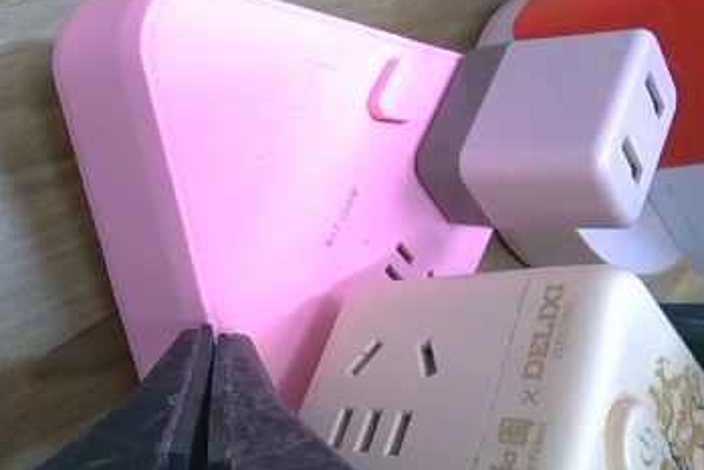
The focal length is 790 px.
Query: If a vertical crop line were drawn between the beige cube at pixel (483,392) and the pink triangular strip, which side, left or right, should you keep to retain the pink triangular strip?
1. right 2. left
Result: 2.
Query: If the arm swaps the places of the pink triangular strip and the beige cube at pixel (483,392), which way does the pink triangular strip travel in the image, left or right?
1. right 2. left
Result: 1.
